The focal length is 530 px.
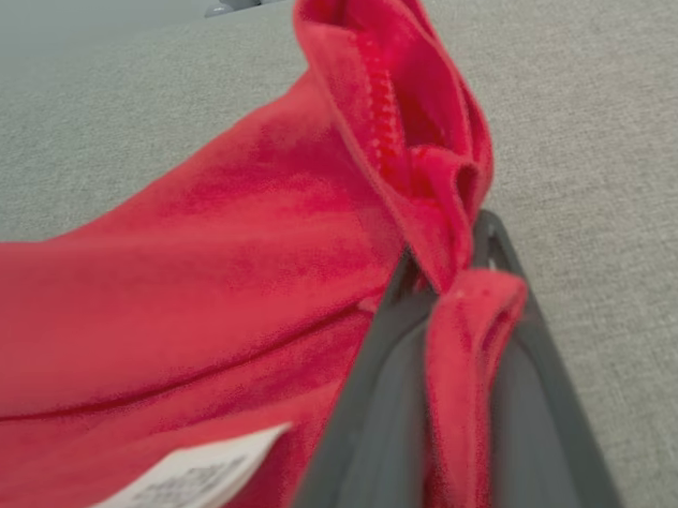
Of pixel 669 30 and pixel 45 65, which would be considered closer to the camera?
pixel 669 30

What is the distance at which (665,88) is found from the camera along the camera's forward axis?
0.188 metres

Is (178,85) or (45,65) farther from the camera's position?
(45,65)

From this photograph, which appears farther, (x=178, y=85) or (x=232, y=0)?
(x=232, y=0)

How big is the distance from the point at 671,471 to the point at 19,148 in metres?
0.313

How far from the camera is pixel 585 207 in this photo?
0.168 m

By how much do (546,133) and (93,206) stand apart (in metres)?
0.189

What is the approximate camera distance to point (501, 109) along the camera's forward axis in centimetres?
20.6

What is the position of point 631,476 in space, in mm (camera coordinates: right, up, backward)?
(72, -56, -123)

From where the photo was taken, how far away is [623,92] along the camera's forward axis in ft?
0.634

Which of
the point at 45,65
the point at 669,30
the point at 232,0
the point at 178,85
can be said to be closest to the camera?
the point at 669,30

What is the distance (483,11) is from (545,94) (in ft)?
0.274

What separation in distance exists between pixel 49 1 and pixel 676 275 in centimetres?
71.8

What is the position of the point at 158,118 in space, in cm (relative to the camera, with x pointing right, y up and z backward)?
(-8.6, 6.7, -27.3)

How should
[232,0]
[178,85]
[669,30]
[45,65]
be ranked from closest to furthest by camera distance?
[669,30] < [178,85] < [45,65] < [232,0]

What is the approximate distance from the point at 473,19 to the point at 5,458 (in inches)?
10.12

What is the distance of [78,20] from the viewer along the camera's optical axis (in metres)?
0.658

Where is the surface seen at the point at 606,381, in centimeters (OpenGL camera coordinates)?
(7.3, -3.6, -13.6)

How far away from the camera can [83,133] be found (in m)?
0.285

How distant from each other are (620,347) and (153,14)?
25.95 inches

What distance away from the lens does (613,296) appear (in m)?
0.148

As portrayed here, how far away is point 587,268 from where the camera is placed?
0.511 feet

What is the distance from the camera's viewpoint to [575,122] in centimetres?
19.1
